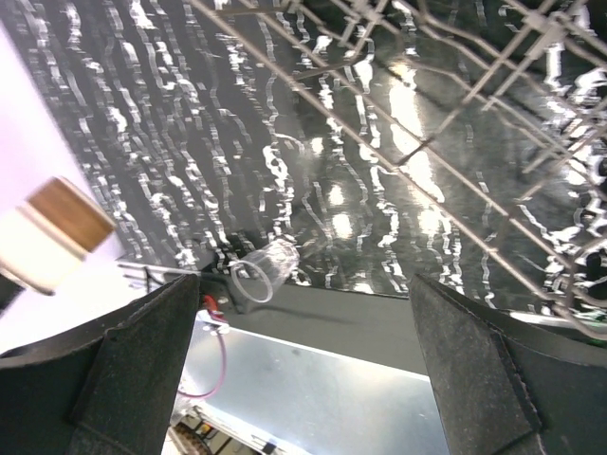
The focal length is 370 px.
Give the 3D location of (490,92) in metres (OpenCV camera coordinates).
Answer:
(0.142, -0.108, 0.284)

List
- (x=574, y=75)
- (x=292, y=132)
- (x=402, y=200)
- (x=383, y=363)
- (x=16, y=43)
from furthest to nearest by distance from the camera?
1. (x=16, y=43)
2. (x=383, y=363)
3. (x=292, y=132)
4. (x=402, y=200)
5. (x=574, y=75)

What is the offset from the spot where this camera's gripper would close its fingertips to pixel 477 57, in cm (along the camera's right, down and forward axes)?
(13.1, -15.1, 12.9)

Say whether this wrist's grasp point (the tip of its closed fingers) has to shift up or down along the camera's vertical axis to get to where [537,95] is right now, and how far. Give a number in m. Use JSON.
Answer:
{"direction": "up", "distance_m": 0.120}

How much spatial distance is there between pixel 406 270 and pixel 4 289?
1.280 feet

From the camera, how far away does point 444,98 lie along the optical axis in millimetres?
308

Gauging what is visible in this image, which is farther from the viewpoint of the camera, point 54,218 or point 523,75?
point 54,218

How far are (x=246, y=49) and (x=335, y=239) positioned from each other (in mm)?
235

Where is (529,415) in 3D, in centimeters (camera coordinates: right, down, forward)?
(4.2, 3.5, 6.9)

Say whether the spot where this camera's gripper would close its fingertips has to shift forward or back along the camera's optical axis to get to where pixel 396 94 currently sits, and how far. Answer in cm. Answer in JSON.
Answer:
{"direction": "forward", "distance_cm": 17.9}

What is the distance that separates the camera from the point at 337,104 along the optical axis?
14.43 inches

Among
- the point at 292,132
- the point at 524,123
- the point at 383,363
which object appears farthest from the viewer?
the point at 383,363

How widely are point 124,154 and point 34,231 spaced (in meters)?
0.379

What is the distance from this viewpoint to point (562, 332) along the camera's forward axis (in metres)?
0.347

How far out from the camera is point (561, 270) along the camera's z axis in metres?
0.321

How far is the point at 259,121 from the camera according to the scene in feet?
1.424

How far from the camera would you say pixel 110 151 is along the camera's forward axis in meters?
0.660

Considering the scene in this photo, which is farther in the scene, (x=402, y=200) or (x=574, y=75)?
(x=402, y=200)

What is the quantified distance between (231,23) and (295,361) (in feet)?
1.700

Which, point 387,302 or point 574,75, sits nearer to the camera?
point 574,75

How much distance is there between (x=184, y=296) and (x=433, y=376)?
90 mm

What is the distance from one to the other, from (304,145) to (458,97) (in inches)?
6.69

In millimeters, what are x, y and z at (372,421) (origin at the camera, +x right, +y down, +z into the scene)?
(106, 309, 601)

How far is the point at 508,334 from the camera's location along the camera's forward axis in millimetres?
83

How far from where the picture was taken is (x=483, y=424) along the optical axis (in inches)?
3.46

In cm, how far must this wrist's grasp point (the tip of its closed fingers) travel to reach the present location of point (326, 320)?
40.8

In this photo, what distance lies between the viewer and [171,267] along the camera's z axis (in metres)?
0.747
